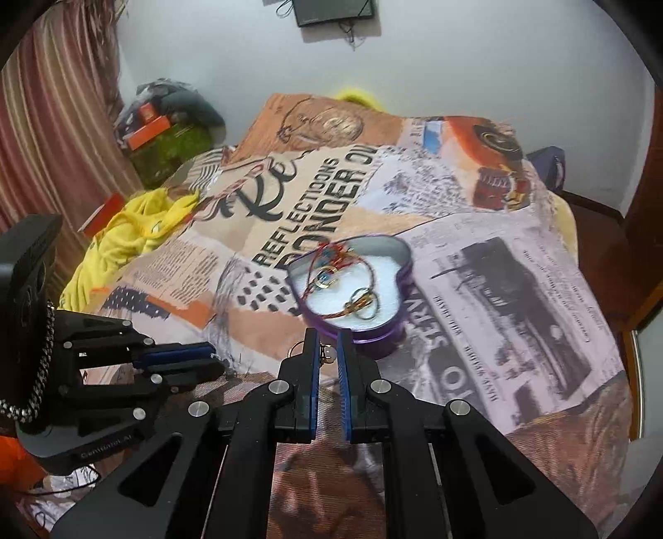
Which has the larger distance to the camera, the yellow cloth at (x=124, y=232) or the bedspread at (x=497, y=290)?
the yellow cloth

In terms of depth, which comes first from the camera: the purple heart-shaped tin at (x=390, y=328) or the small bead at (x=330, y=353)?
the small bead

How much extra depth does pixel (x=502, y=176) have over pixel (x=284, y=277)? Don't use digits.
nine centimetres

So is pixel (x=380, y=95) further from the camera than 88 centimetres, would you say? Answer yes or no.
yes

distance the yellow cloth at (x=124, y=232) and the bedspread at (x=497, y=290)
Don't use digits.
seventy-two centimetres

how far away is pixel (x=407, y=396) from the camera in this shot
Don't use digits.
seven centimetres

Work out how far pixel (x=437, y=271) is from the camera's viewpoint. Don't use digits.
twenty-one centimetres

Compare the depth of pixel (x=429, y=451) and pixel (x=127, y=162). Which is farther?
pixel (x=127, y=162)

